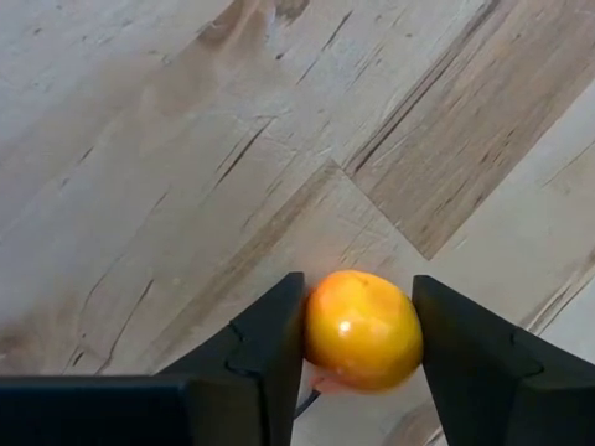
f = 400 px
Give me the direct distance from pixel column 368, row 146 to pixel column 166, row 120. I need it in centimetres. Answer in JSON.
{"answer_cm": 5.3}

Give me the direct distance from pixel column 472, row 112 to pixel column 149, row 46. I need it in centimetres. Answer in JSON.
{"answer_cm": 8.9}

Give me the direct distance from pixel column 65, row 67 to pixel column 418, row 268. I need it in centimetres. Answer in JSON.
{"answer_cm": 10.5}

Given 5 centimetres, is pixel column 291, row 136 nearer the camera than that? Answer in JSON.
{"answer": false}

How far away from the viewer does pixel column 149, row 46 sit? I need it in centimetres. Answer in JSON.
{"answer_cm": 9.7}

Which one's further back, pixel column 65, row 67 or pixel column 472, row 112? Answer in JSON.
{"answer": "pixel column 472, row 112"}

